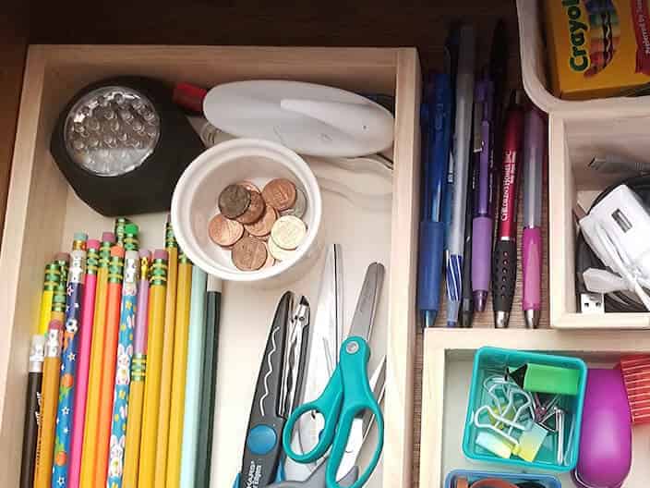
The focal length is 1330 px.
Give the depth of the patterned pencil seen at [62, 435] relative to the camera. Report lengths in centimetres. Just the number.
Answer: 64.2
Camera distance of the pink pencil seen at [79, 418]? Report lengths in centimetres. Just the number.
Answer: 64.5
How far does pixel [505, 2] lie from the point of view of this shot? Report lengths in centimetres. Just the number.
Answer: 68.5
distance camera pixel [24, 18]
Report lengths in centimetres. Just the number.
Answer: 66.5
